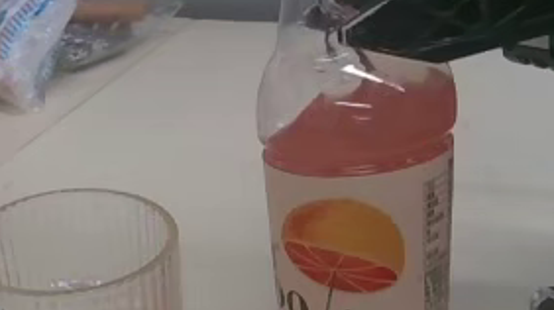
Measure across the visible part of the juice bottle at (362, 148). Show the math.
Actual span ~ 5.7 cm
Edge pixels: (266, 148), (450, 148)
Span in the image = 450 - 266 = 184 px
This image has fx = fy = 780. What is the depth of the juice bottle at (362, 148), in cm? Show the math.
Depth = focal length * actual span / span in the image = 780 * 5.7 / 184 = 24.2 cm
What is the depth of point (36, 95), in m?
0.606
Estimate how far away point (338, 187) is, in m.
0.237
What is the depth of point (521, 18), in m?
0.227
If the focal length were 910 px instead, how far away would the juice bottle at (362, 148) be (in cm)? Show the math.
Depth = focal length * actual span / span in the image = 910 * 5.7 / 184 = 28.2 cm
